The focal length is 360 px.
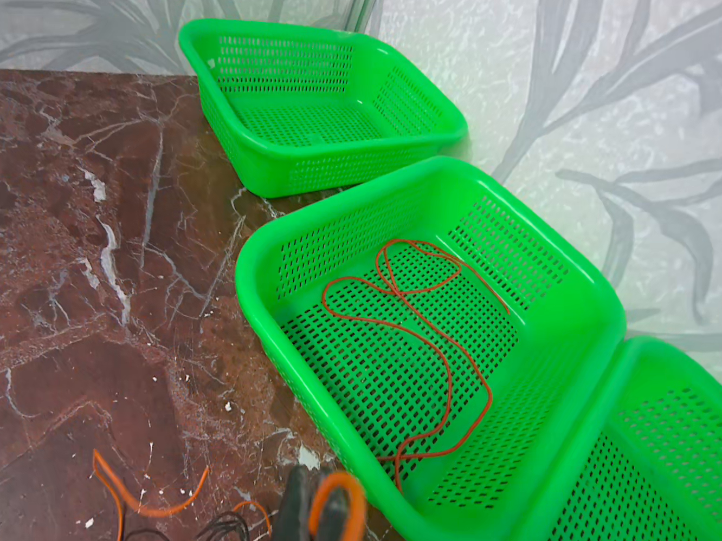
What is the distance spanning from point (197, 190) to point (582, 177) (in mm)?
474

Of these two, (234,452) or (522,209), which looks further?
(522,209)

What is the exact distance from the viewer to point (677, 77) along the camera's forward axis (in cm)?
42.3

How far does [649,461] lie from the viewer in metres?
0.435

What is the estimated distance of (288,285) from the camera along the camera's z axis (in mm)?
354

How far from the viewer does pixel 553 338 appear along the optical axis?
46.2cm

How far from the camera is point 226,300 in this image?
352mm

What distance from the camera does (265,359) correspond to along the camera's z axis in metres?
0.334

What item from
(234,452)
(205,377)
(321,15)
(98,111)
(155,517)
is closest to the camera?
(155,517)

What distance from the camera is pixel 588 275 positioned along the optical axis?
45.2cm

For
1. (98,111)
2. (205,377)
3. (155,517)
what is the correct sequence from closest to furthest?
(155,517) → (205,377) → (98,111)

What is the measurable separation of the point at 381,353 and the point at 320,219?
0.146 m

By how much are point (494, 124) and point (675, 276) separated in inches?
10.88

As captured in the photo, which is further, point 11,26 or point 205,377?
point 11,26

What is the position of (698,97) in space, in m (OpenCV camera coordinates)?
(0.324, -0.158, 0.415)

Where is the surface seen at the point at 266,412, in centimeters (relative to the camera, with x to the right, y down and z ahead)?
(-8.3, 11.6, 30.7)

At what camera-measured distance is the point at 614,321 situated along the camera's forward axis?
16.35 inches

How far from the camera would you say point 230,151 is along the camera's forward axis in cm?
44.1

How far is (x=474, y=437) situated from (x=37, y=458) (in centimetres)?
35.4

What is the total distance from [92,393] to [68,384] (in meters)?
0.019

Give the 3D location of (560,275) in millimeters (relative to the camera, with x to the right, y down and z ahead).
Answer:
(228, 6, 470)

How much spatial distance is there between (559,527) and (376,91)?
620mm
